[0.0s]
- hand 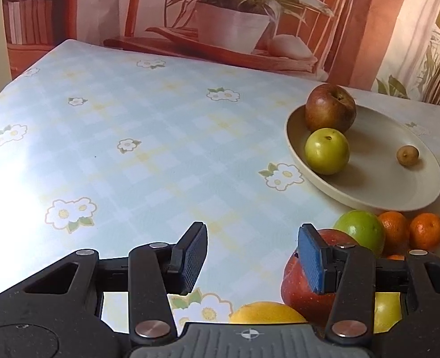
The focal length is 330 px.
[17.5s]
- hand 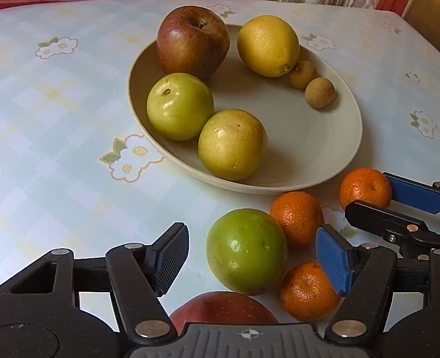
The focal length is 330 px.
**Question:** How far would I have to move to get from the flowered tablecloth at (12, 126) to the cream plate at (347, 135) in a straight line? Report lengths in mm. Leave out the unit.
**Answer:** 273

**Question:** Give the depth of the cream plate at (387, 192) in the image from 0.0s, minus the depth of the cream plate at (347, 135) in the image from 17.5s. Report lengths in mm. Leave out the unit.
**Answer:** 66

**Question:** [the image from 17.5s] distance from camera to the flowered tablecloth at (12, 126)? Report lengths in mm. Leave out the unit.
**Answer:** 228

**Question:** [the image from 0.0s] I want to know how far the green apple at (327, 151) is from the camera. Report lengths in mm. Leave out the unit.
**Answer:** 312

